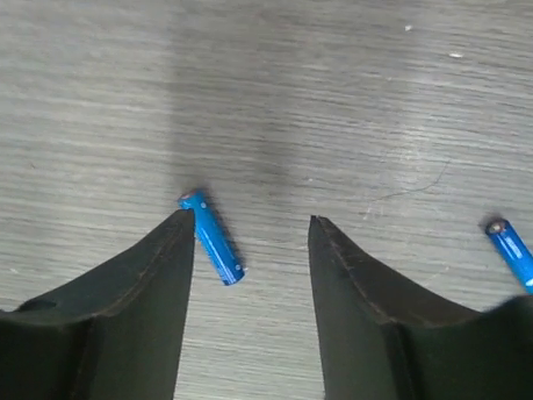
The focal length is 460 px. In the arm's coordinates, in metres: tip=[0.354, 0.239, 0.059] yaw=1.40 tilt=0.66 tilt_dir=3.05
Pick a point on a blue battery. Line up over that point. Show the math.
Blue battery: at (214, 237)
Going straight down, the gripper lands at: (257, 188)
Error right in the picture ≈ -0.017 m
Error up in the picture ≈ -0.019 m
Picture right, in the arm's axes = (cos(yaw), sin(yaw)) = (cos(1.40), sin(1.40)) = (0.170, 0.985)
Picture up, in the arm's axes = (-sin(yaw), cos(yaw)) = (-0.985, 0.170)
Move = error right × picture right + error up × picture up = -0.017 × (0.170, 0.985) + (-0.019) × (-0.985, 0.170) = (0.016, -0.020) m
Target = tip + move = (0.354, 0.239) + (0.016, -0.020) = (0.370, 0.219) m
Length of the move = √(0.016² + (-0.020)²) = 0.026 m
Already lined up (within 0.02 m)? 0.026 ≥ 0.02, so no
